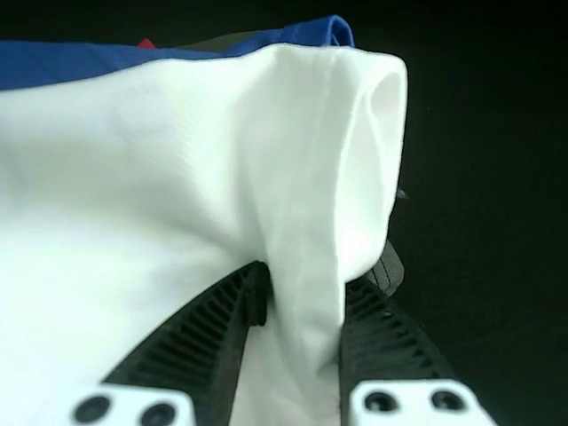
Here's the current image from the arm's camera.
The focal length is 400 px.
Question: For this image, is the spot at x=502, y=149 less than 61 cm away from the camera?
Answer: yes

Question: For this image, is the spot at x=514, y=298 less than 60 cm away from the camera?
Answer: yes

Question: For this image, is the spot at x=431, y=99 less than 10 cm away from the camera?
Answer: no

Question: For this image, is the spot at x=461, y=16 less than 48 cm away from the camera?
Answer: yes

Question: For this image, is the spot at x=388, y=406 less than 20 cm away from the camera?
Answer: yes

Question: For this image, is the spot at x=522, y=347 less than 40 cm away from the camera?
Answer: yes

